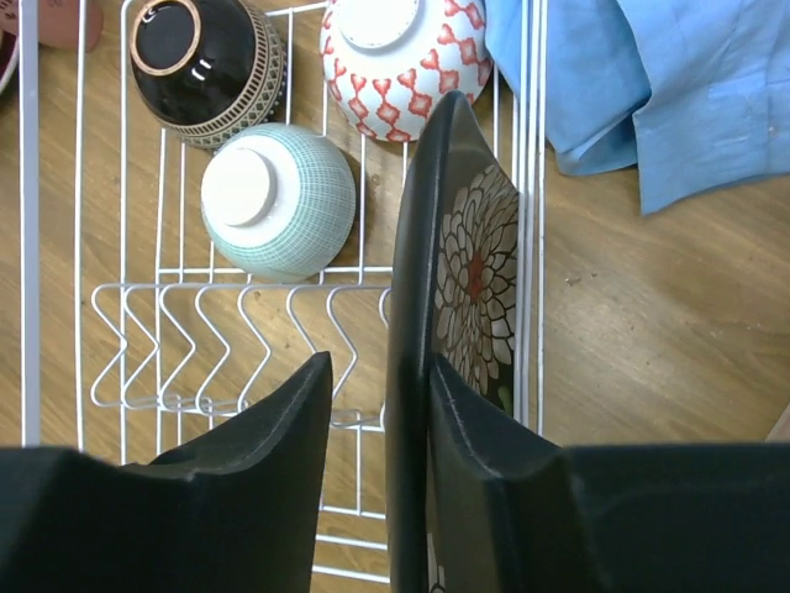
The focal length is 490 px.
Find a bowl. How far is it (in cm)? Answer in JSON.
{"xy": [393, 56], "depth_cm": 27.2}
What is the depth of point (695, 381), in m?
0.30
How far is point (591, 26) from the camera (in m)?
0.24
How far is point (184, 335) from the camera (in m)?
0.40
